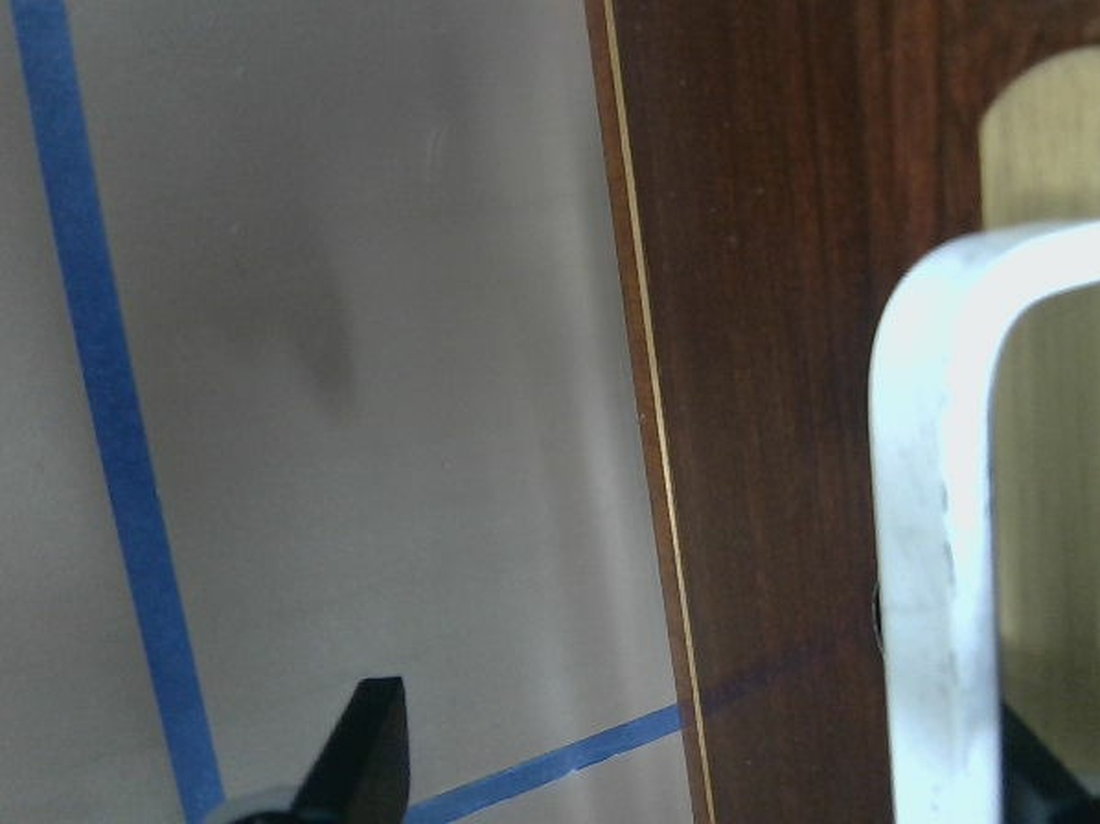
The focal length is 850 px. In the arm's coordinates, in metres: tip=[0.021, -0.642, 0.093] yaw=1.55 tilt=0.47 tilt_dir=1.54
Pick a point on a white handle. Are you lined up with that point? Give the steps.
White handle: pixel (940, 492)
Where the gripper would land: (487, 553)
Error right in the picture ≈ 0.013 m
Error up in the picture ≈ 0.048 m
Picture right, in the arm's axes = (cos(yaw), sin(yaw)) = (cos(1.55), sin(1.55)) = (0.021, 1.000)
Picture up, in the arm's axes = (-sin(yaw), cos(yaw)) = (-1.000, 0.021)
Move = error right × picture right + error up × picture up = 0.013 × (0.021, 1.000) + 0.048 × (-1.000, 0.021) = (-0.048, 0.014) m
Target = tip + move = (0.021, -0.642) + (-0.048, 0.014) = (-0.027, -0.628) m
Length of the move = √((-0.048)² + 0.014²) = 0.050 m
Lined up (within 0.02 m)? 0.050 ≥ 0.02, so no
